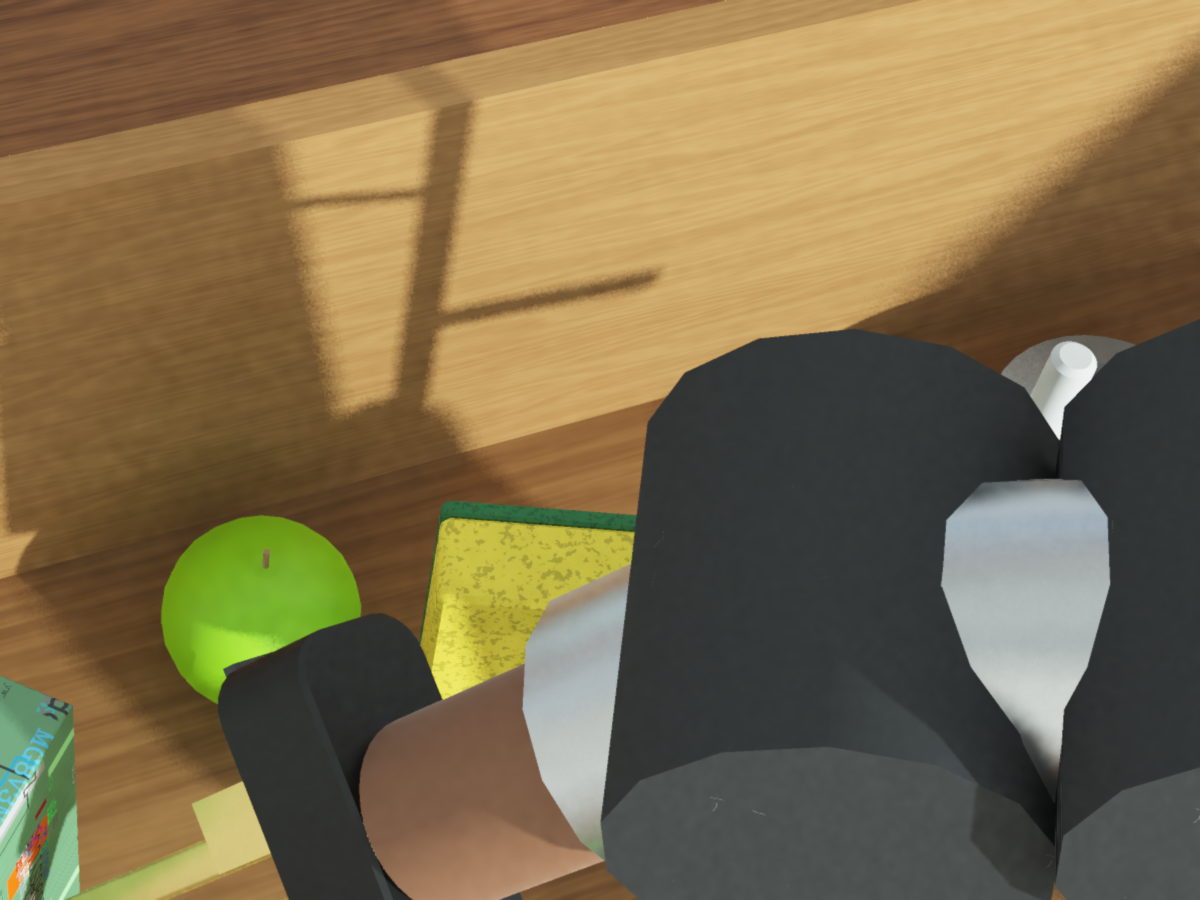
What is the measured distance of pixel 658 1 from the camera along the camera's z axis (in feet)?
7.405

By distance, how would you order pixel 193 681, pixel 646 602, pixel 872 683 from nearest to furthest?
pixel 872 683 < pixel 646 602 < pixel 193 681

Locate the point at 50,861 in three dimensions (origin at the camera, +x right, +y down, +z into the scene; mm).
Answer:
(-177, 132, 831)

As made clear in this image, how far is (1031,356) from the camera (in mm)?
1119

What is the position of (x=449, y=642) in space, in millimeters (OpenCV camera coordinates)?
(-48, 62, 828)

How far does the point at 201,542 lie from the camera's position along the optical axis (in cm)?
99.0

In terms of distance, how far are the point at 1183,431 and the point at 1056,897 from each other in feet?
1.569

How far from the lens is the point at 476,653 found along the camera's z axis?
2.735 feet

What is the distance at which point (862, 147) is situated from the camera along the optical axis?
1.039 meters

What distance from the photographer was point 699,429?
0.639m

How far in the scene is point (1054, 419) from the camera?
0.770 m

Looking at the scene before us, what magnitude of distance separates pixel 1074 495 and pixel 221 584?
1.469 ft

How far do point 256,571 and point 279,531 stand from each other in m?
0.023

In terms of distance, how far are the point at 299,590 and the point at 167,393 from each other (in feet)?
0.296

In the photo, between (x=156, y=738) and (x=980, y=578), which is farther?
(x=156, y=738)

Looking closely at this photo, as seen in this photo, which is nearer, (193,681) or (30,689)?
(30,689)

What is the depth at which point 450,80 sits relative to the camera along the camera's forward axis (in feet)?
3.000

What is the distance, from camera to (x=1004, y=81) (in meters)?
1.042

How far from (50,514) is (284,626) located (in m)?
0.115

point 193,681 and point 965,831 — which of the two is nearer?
point 965,831

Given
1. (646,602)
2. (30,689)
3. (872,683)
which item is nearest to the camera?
(872,683)

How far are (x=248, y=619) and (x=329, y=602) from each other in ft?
0.106

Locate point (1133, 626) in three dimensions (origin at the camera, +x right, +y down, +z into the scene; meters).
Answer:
(0.117, 0.039, 0.566)
